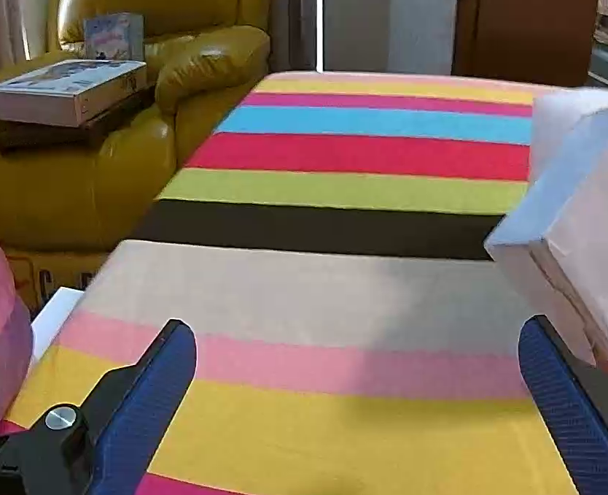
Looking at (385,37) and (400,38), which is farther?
(385,37)

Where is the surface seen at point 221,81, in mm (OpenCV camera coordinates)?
(-179, -340, 881)

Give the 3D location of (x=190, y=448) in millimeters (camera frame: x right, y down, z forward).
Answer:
(-42, 72, 146)

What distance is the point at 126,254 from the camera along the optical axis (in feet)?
0.784

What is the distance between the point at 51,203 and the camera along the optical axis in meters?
0.877

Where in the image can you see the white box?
(598, 220)

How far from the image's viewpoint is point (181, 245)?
0.795 ft

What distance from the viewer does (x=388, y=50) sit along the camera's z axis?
1432 millimetres

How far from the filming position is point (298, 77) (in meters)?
0.490

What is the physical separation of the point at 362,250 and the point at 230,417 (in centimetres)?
11.2

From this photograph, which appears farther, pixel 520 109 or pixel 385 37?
pixel 385 37

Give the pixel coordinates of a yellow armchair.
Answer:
(152,75)

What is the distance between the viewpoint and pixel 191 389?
0.167 m

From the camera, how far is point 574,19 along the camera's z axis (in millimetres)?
619

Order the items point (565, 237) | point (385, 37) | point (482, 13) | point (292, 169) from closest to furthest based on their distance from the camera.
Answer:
point (565, 237), point (292, 169), point (482, 13), point (385, 37)

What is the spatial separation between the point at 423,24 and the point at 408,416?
38.80 inches

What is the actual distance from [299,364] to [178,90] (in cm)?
84.9

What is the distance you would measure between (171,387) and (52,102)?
0.928 meters

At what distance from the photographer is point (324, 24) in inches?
55.61
